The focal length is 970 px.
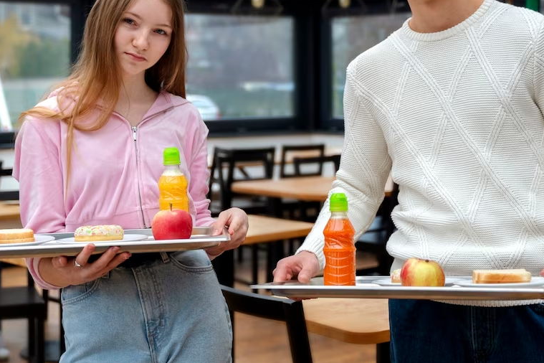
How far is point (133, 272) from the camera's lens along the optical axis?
181 centimetres

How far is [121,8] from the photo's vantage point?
1.83 meters

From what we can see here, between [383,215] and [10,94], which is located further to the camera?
[10,94]

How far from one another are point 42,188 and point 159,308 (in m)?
0.31

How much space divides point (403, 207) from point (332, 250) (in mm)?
183

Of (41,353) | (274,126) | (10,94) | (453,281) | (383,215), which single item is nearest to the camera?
(453,281)

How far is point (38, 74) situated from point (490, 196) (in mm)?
7587

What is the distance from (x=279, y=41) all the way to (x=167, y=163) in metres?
9.00

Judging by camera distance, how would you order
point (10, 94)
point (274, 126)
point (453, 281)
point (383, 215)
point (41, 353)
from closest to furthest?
1. point (453, 281)
2. point (41, 353)
3. point (383, 215)
4. point (10, 94)
5. point (274, 126)

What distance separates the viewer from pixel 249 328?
19.2ft

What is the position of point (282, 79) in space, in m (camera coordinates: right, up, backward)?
(0.12, 1.12, -10.69)

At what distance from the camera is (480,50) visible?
1.67 m

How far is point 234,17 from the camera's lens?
1023cm

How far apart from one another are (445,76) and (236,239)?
506 mm

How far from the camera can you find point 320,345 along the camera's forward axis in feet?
18.0

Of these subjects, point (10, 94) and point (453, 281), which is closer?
point (453, 281)

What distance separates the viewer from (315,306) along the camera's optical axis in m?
2.83

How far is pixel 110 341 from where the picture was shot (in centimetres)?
179

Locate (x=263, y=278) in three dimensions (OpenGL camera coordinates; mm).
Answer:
(-63, -726, -7325)

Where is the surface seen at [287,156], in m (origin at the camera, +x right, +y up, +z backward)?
(0.15, 0.25, -9.84)

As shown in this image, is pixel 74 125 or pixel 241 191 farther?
pixel 241 191

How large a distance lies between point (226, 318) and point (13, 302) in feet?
9.36

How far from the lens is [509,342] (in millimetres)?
1680
